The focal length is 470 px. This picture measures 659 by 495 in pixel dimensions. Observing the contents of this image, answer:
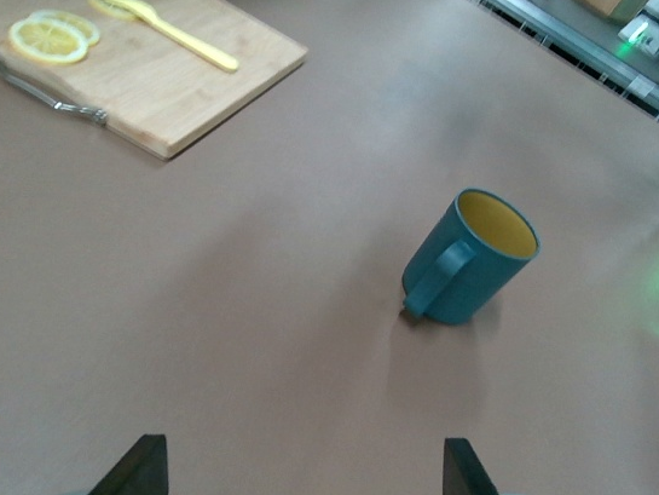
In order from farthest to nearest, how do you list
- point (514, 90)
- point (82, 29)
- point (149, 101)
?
1. point (514, 90)
2. point (82, 29)
3. point (149, 101)

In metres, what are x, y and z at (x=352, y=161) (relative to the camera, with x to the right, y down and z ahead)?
(0.026, -0.097, 0.535)

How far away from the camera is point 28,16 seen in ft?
1.517

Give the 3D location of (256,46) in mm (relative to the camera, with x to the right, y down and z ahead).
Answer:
(-92, -254, 604)

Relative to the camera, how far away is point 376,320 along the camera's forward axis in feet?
1.247

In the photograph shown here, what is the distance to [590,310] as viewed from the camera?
20.37 inches

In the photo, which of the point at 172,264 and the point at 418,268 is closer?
the point at 172,264

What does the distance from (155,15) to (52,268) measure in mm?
368

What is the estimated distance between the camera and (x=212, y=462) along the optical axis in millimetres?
256

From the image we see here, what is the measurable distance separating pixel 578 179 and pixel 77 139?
2.415 feet

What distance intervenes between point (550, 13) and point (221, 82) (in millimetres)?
1985

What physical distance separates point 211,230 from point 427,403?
0.703 ft

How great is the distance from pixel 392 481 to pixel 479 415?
0.101 meters

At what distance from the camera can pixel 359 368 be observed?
0.340m

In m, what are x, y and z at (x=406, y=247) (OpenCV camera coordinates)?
(0.077, 0.000, 0.465)

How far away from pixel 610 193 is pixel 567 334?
44.8 centimetres

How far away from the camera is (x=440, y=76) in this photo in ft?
2.823

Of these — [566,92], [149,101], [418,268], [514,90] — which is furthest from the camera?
[566,92]

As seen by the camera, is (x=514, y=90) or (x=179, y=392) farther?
(x=514, y=90)

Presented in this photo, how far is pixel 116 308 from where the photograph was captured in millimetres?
299

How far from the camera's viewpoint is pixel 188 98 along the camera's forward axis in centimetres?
46.7

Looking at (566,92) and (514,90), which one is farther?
(566,92)

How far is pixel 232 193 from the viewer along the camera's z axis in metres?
0.418
